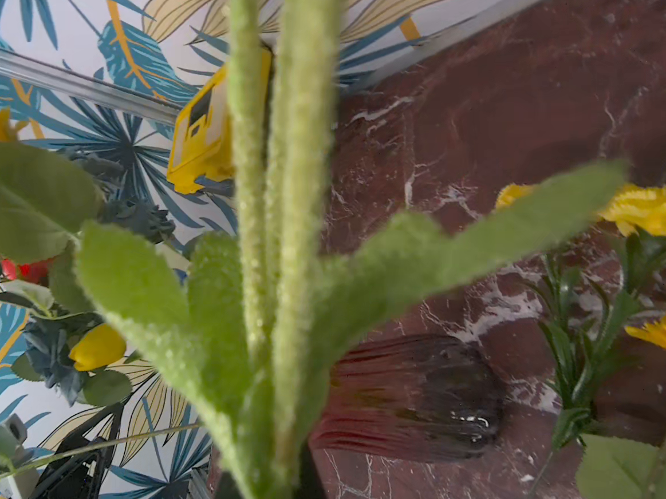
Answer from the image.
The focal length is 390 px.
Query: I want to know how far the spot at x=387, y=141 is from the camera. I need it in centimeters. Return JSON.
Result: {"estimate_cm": 53.1}
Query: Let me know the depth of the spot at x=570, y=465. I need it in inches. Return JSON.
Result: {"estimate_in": 13.2}
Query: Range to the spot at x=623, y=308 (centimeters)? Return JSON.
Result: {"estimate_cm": 29.3}
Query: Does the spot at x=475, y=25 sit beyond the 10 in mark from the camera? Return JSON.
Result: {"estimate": true}
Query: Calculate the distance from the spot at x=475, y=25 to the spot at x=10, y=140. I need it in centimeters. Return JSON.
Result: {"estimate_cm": 47.8}
